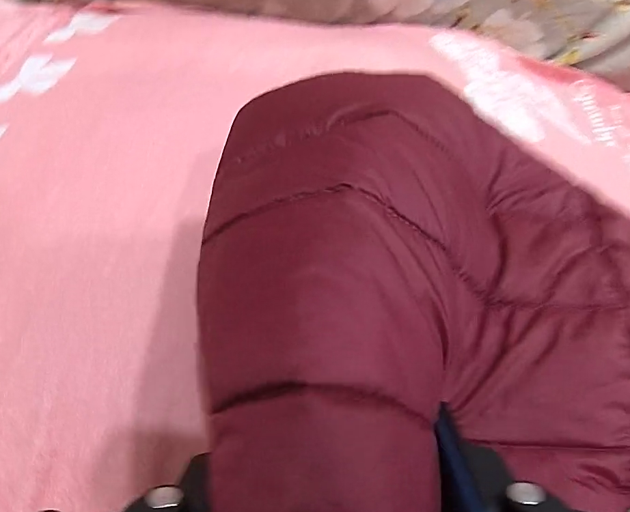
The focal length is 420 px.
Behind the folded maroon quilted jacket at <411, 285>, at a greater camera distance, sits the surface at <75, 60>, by 12 inches.
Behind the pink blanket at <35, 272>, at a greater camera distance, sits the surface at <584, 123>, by 13 inches.
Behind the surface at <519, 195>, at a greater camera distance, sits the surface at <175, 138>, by 6 inches.
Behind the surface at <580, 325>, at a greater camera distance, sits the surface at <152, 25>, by 14 inches.
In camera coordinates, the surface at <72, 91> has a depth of 15 inches.
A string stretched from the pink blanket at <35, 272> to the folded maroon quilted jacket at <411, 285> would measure 9 inches.
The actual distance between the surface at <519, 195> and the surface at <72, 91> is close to 17 inches.
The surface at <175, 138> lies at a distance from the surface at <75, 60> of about 10 inches.
